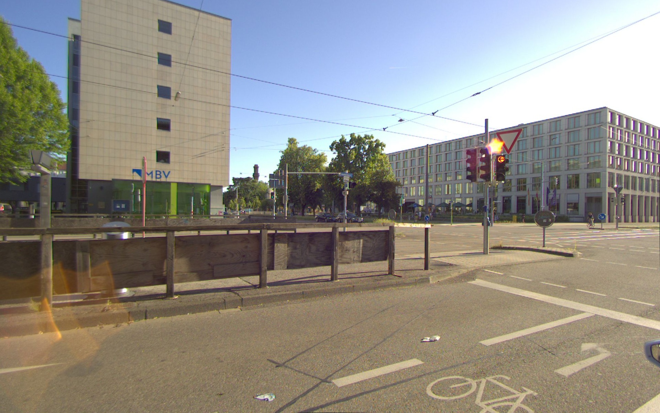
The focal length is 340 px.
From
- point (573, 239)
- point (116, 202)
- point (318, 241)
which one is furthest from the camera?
point (116, 202)

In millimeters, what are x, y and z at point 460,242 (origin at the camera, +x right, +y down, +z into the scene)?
(5801, 1444, 15317)

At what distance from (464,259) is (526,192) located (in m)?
78.5

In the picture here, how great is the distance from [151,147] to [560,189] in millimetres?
81543

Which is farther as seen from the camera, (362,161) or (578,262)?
(362,161)

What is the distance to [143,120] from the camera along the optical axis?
3480 centimetres

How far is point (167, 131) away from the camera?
35.9 meters

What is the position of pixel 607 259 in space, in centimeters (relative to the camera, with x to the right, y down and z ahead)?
(844, 149, 1038)

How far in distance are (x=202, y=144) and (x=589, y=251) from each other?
35.8 meters

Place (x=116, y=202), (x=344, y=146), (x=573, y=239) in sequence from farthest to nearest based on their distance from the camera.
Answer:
(x=344, y=146) > (x=116, y=202) > (x=573, y=239)

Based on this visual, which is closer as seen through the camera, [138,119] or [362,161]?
[138,119]

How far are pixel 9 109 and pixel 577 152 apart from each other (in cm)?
9063

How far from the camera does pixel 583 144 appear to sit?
72761 millimetres

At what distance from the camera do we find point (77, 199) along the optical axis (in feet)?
143

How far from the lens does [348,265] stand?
27.0 ft

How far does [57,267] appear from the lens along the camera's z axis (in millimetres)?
4398

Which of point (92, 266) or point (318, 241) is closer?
point (92, 266)

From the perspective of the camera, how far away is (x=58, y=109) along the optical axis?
2763 centimetres

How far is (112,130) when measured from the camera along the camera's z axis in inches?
1316

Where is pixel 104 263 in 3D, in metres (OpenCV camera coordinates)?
(-3.13, 0.72, 4.66)

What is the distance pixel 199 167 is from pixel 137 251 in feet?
115

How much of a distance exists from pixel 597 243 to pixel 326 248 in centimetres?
1457

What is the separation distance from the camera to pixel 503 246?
43.3ft
